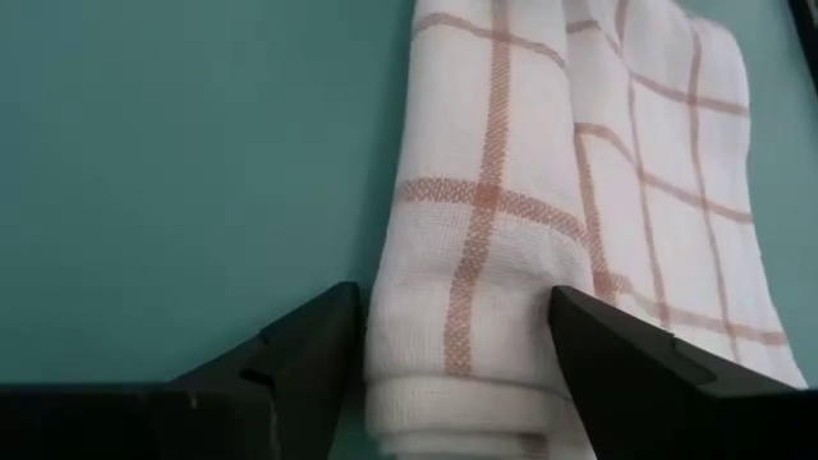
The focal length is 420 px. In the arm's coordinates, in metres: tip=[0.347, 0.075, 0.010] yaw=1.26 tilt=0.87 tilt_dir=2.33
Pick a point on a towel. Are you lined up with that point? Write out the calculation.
Towel: at (537, 230)
Where the gripper would land, going straight down: (452, 302)
Offset right in the picture: about 0.014 m
Offset up in the picture: about 0.016 m
Picture right, in the arm's axes = (cos(yaw), sin(yaw)) = (cos(1.26), sin(1.26)) = (0.306, 0.952)
Picture up, in the arm's axes = (-sin(yaw), cos(yaw)) = (-0.952, 0.306)
Move = offset right * picture right + offset up * picture up = 0.014 * (0.306, 0.952) + 0.016 * (-0.952, 0.306) = (-0.011, 0.018) m
Target = tip + move = (0.347, 0.075) + (-0.011, 0.018) = (0.336, 0.093) m
Length of the move = sqrt((-0.011)^2 + 0.018^2) = 0.021 m
Lined up (within 0.02 m)? 0.021 >= 0.02, so no
